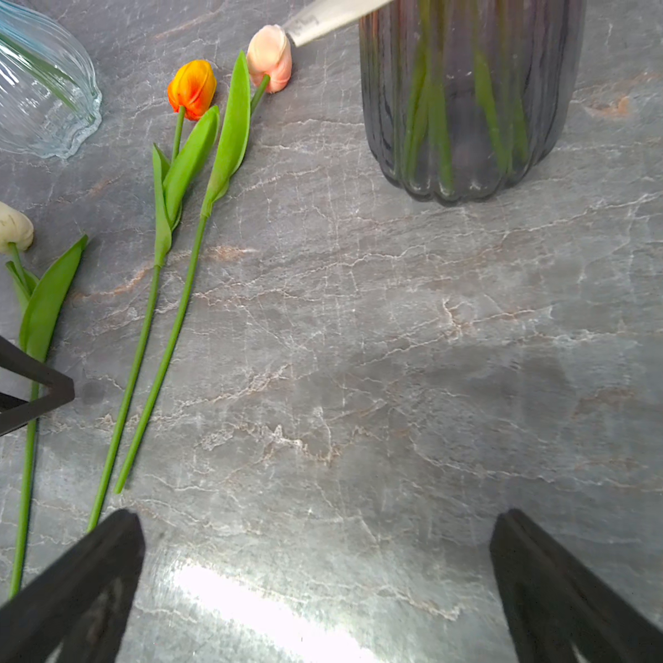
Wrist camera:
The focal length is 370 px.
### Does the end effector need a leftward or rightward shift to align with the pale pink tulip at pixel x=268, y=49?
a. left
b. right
a. left

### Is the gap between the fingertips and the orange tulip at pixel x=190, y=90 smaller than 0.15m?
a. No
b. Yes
a. No

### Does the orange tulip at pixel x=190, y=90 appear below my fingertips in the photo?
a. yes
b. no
b. no

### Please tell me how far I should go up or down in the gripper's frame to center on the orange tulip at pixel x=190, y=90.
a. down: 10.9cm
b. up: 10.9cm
b. up: 10.9cm

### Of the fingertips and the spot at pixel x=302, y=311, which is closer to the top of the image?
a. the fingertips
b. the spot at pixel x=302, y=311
b. the spot at pixel x=302, y=311

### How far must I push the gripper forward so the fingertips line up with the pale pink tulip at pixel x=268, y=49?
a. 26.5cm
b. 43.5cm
a. 26.5cm

